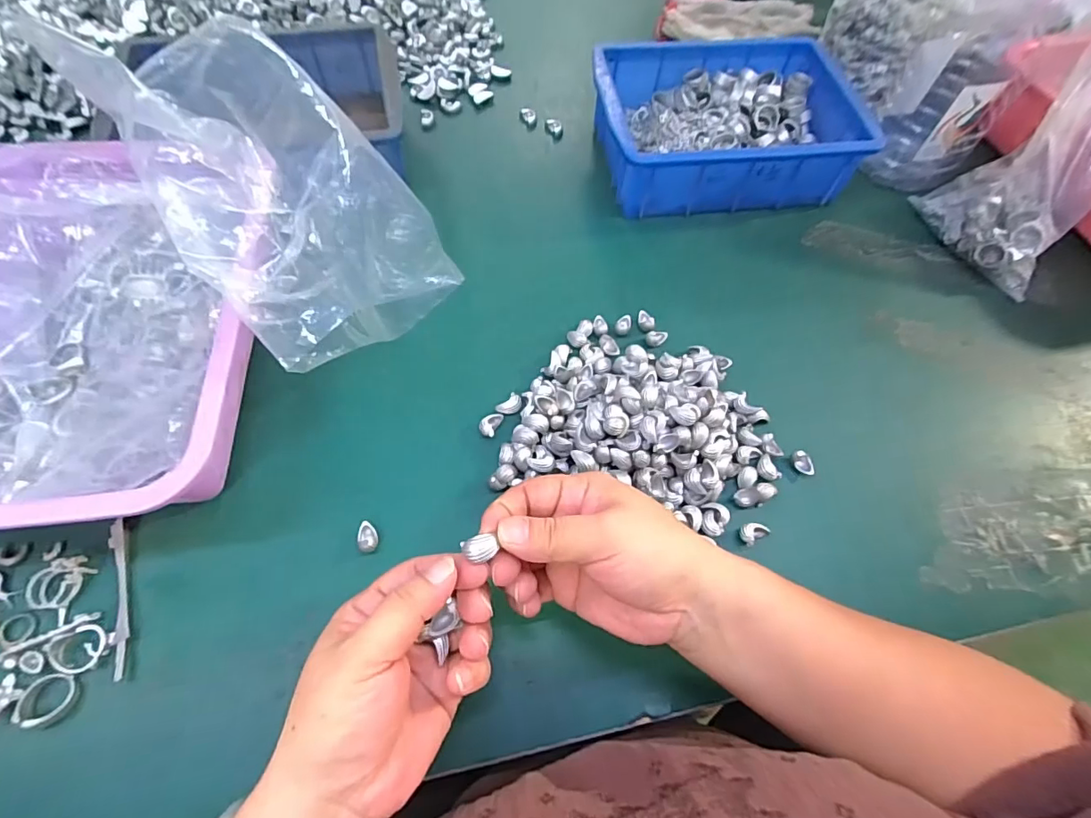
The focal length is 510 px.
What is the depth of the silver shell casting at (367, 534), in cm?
33.3
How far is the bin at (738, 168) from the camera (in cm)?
51.3
